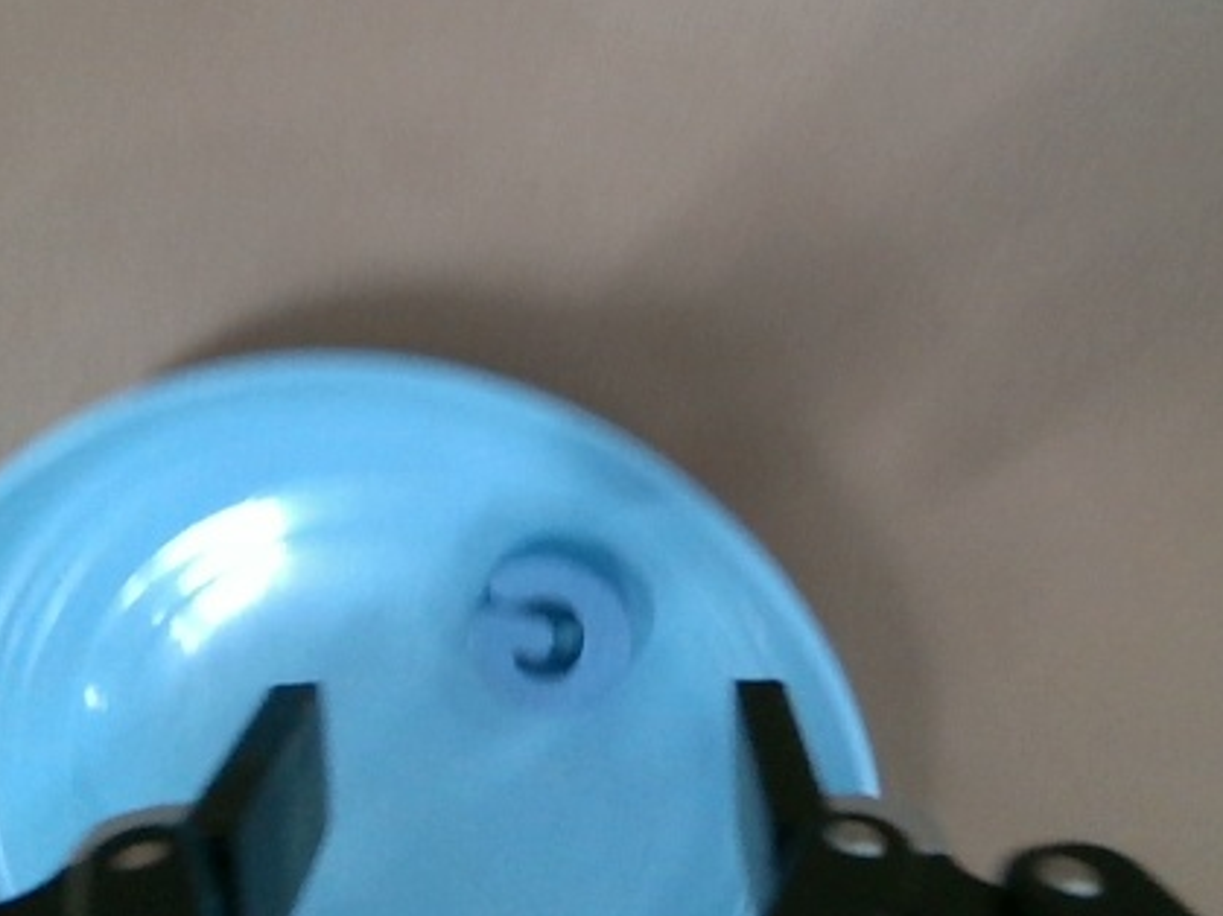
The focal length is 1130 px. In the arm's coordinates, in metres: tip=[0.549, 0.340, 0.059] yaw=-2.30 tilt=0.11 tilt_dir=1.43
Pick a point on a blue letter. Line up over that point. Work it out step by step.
Blue letter: pixel (538, 634)
Where the gripper would land: (567, 576)
Offset right in the image ≈ -0.006 m
Offset up in the image ≈ -0.012 m
Image right, in the arm's axes = (cos(yaw), sin(yaw)) = (cos(-2.30), sin(-2.30)) = (-0.666, -0.746)
Image up, in the arm's axes = (-sin(yaw), cos(yaw)) = (0.746, -0.666)
Move = offset right · image right + offset up · image up = -0.006 · (-0.666, -0.746) + (-0.012) · (0.746, -0.666) = (-0.005, 0.012) m
Target = tip + move = (0.549, 0.340) + (-0.005, 0.012) = (0.544, 0.352) m
Length of the move = √((-0.005)² + 0.012²) = 0.013 m
Already lined up (within 0.02 m)? 0.013 < 0.02, so yes
